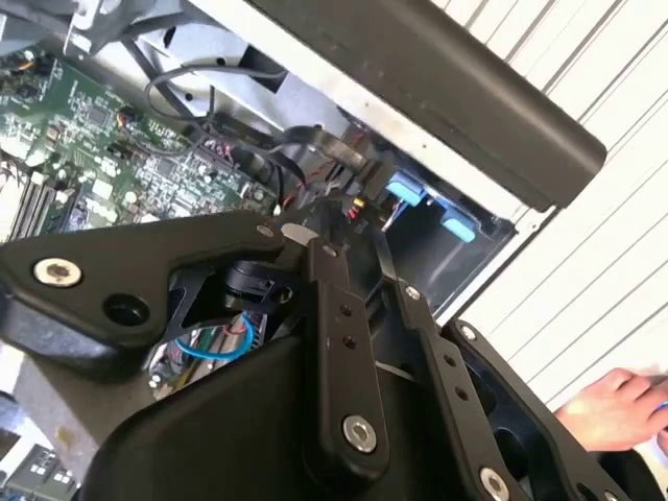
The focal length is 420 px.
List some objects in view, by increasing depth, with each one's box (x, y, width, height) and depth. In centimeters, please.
1. black cable: [213, 111, 155, 62]; 14.7 cm
2. black cable: [144, 64, 142, 58]; 22.1 cm
3. blue cable: [175, 314, 80, 47]; 26.5 cm
4. black cable: [123, 88, 92, 70]; 31.4 cm
5. green circuit board: [0, 48, 276, 188]; 31.6 cm

